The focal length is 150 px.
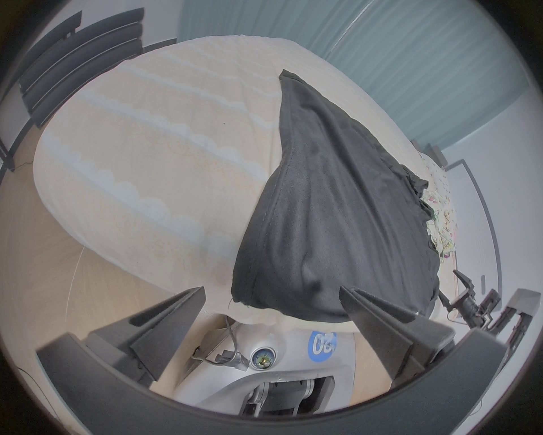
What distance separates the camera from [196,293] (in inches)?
3.18

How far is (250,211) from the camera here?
122mm

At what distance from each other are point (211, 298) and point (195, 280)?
2.2 centimetres

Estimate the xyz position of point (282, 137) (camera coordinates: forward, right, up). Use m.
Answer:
(0.152, 0.013, 0.090)

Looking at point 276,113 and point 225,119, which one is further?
point 276,113

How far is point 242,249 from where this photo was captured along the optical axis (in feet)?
0.35

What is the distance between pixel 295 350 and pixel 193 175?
37.3 centimetres

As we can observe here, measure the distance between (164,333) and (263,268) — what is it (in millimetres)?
77

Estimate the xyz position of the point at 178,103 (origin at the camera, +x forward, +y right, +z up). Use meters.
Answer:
(0.124, -0.106, 0.131)

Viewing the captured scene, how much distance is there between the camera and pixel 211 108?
14.0 centimetres

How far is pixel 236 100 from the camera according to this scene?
15.9cm

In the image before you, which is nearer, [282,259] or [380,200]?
[282,259]

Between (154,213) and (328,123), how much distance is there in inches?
10.52

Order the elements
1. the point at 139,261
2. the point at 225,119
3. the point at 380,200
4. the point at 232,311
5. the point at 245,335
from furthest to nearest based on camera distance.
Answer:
the point at 245,335
the point at 380,200
the point at 225,119
the point at 232,311
the point at 139,261

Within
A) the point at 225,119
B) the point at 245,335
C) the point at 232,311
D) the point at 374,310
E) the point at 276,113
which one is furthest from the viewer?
the point at 245,335

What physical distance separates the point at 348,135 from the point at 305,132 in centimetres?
13.0

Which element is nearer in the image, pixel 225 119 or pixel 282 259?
pixel 282 259

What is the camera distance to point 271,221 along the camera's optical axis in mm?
119

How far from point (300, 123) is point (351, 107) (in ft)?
1.18

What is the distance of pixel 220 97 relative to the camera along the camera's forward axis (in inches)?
5.96

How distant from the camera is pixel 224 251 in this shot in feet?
0.34

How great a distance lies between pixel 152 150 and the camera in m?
0.10

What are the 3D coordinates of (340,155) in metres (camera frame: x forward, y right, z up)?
(0.196, 0.102, 0.092)
